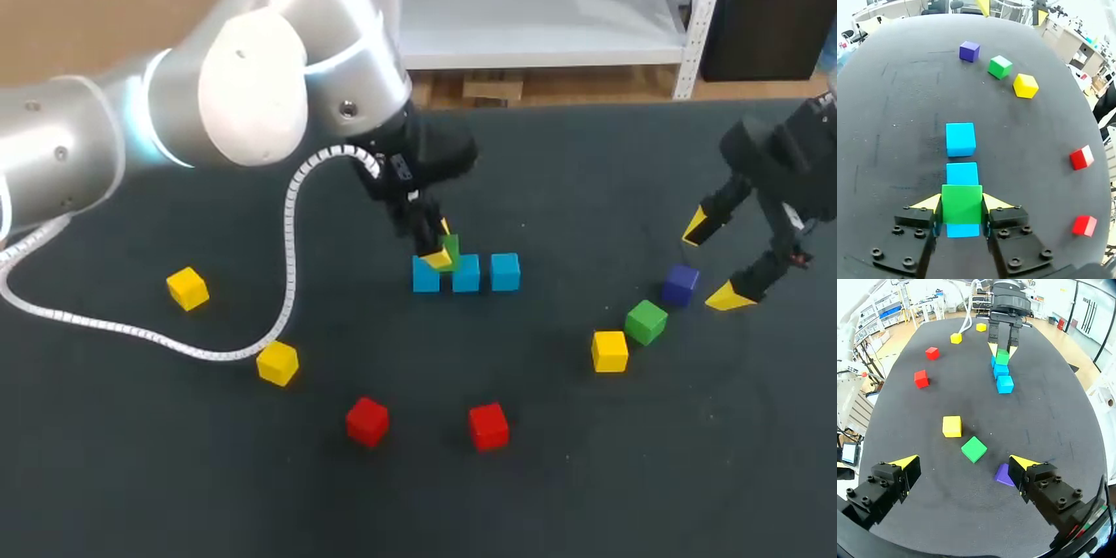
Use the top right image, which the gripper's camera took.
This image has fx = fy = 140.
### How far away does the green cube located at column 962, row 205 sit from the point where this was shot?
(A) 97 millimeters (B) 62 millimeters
A

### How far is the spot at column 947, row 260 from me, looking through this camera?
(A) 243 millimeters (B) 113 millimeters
B

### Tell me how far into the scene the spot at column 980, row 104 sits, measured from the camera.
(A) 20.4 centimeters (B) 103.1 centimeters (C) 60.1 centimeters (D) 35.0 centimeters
A

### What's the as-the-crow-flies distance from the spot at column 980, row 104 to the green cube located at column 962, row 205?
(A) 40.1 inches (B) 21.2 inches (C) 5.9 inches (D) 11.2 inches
C

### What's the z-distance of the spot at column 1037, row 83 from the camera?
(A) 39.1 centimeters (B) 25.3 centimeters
B

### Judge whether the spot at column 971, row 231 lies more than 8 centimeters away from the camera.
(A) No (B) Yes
B

